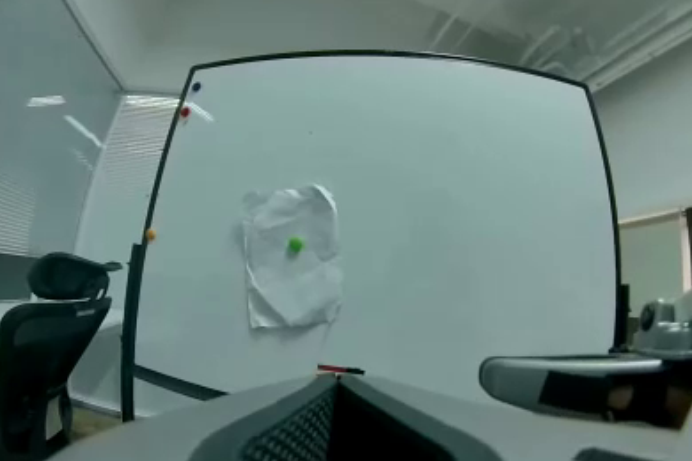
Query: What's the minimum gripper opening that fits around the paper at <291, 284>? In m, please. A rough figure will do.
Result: 0.20
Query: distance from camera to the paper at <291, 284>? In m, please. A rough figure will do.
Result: 0.54
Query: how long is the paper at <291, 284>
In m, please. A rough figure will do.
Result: 0.30
